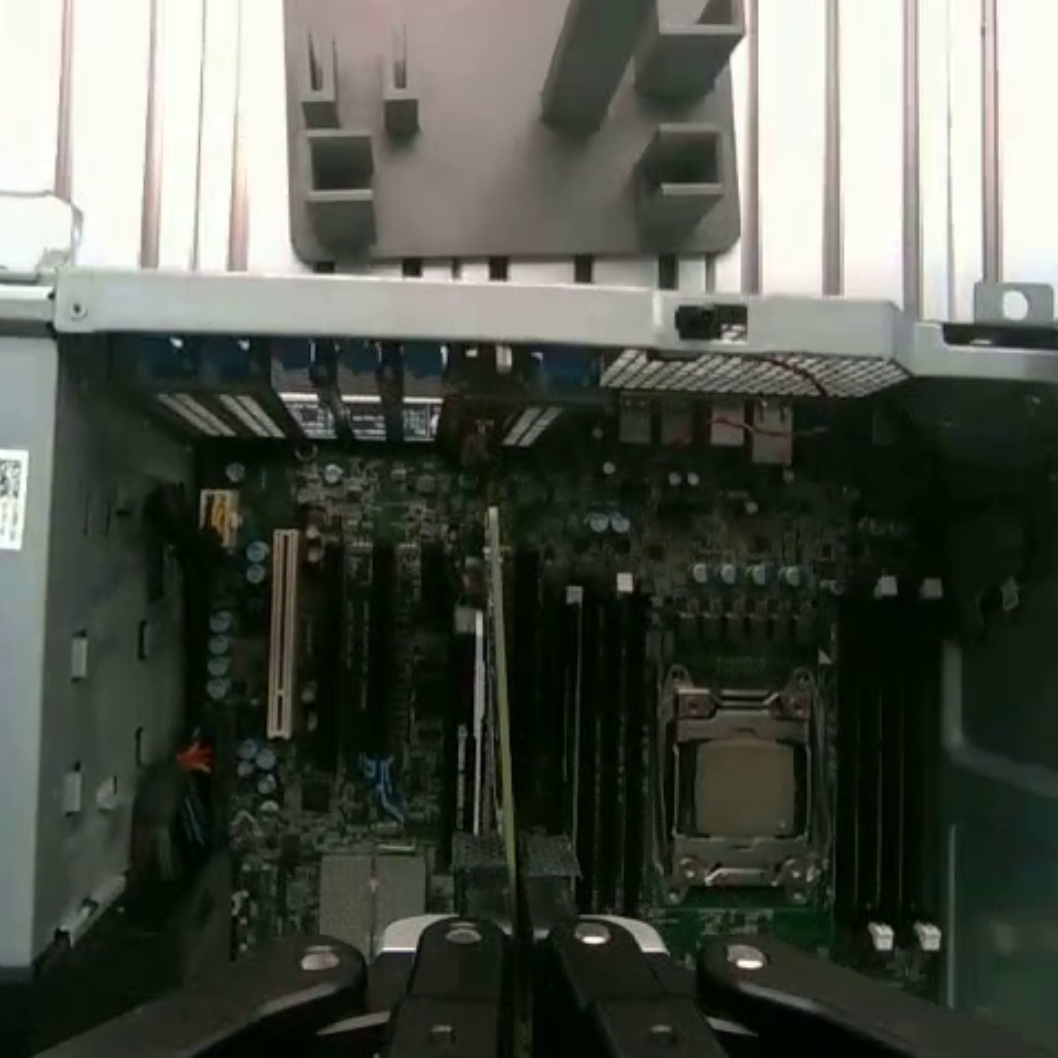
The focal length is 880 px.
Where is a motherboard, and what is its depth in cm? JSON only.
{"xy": [710, 783], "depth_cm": 37.2}
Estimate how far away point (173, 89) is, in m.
0.398
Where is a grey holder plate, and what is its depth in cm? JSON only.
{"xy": [426, 155], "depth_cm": 39.9}
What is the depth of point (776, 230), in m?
0.412
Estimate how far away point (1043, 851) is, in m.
0.323
